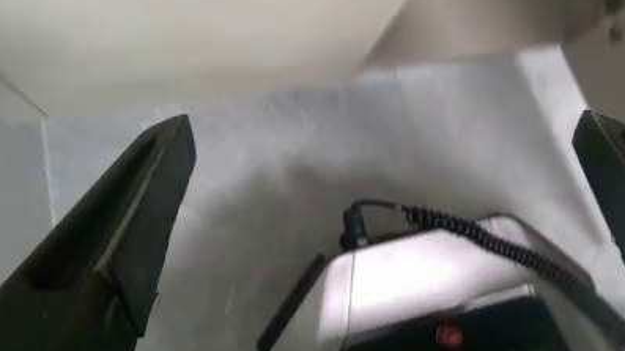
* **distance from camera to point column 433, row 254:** 57.7 cm
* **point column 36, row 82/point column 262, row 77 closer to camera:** Point column 36, row 82
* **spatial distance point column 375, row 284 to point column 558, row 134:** 55.1 cm
